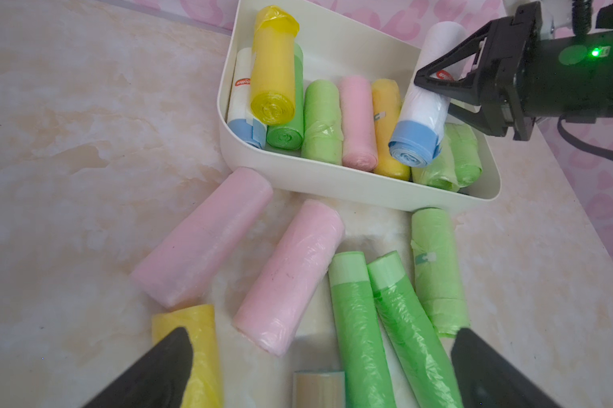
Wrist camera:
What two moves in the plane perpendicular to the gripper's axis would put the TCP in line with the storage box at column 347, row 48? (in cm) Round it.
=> Aligning the claw with the storage box at column 347, row 48 in the end effector's frame takes 4 centimeters to the right and 8 centimeters up.
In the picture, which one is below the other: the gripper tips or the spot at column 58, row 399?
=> The spot at column 58, row 399 appears below the gripper tips in the picture.
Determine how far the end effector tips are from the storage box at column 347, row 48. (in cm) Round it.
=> From the fingertips, the distance to the storage box at column 347, row 48 comes to 42 centimeters.
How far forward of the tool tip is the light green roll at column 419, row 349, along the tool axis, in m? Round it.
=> Depth-wise, along the approach, the light green roll at column 419, row 349 lies in front of the fingers by 0.10 meters.
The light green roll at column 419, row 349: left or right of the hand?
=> Measured against the claw, the light green roll at column 419, row 349 lies right.
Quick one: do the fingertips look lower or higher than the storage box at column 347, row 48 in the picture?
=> In the picture, the fingertips appear lower than the storage box at column 347, row 48.
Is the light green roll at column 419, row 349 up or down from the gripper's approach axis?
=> For pointing at the light green roll at column 419, row 349, the required vertical shift in the gripper's own frame is down.
